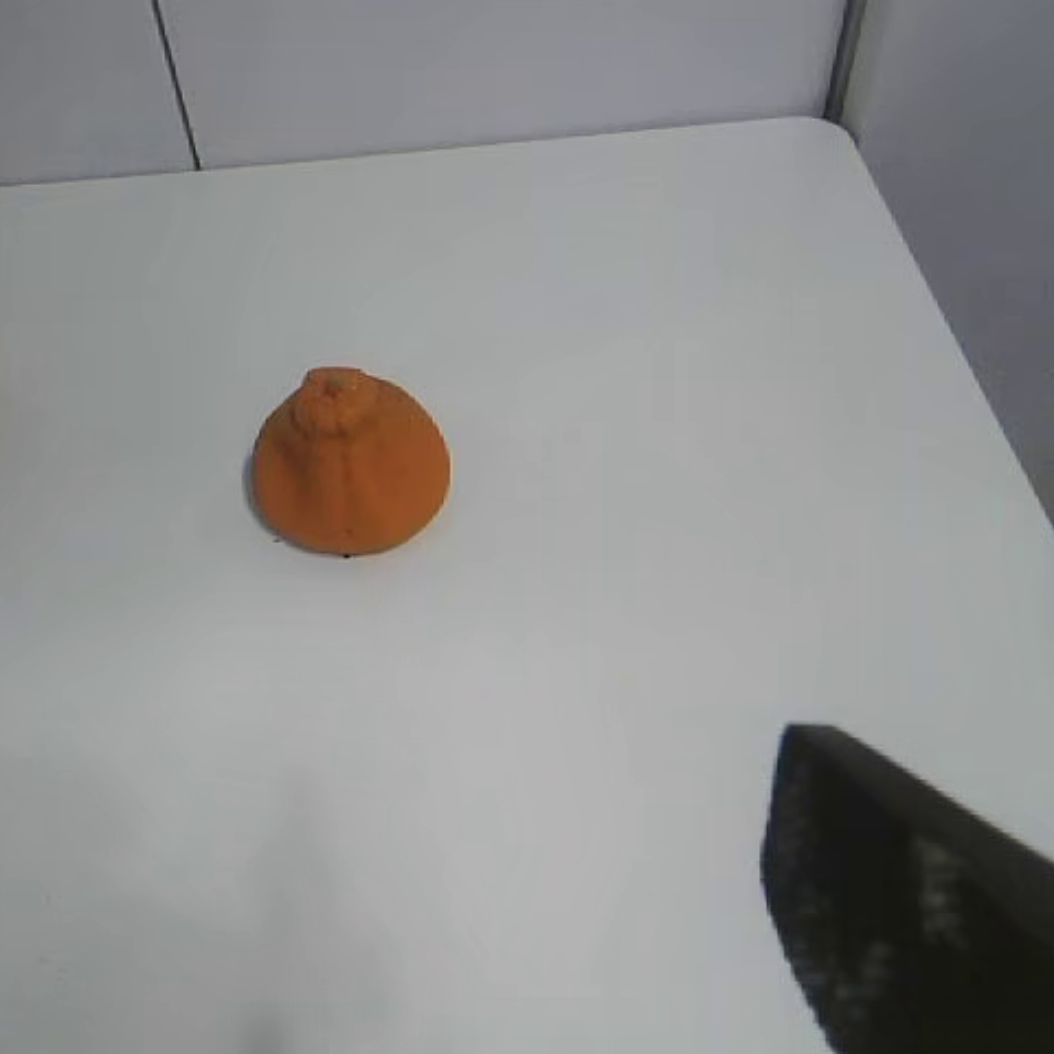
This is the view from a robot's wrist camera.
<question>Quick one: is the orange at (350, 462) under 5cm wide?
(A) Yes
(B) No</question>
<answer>B</answer>
